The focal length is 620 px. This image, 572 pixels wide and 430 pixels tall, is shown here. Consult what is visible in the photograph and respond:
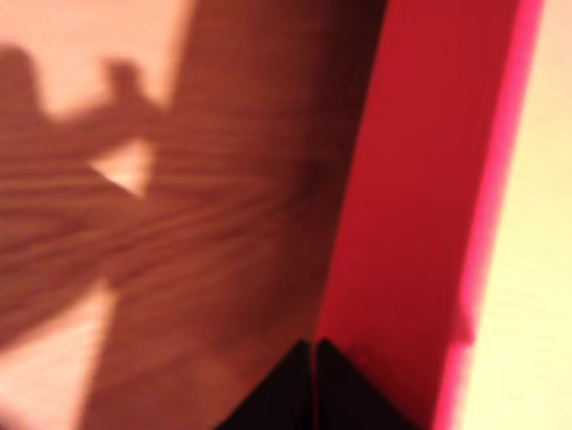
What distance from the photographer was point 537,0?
0.356ft

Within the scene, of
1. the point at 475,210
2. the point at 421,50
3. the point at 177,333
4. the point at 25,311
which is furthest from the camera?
the point at 177,333

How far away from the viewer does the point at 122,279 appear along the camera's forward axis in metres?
0.17

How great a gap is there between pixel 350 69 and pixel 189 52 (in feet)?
0.23

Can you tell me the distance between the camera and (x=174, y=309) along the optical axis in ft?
0.62

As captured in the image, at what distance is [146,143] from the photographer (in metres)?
0.17

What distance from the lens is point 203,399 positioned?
20.0cm

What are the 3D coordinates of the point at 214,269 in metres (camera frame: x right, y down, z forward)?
(-0.023, 0.017, 0.197)

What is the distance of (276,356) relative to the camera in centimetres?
22.0

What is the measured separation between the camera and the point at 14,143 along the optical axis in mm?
150

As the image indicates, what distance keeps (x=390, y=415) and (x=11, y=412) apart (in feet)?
0.35

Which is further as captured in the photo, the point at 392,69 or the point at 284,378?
the point at 392,69

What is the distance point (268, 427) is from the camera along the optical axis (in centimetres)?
9.3

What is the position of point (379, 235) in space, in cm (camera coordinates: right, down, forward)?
(1.9, 0.4, 12.7)

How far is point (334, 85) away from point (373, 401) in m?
0.14

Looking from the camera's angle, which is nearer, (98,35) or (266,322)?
(98,35)

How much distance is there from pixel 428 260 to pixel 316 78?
0.12 metres

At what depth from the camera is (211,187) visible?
0.630 feet

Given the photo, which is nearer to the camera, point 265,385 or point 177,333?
point 265,385

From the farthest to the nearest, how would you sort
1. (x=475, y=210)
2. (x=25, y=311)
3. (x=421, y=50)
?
(x=25, y=311)
(x=421, y=50)
(x=475, y=210)

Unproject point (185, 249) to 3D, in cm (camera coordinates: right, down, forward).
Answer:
(-3.0, 1.0, 18.8)

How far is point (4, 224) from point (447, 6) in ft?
0.37
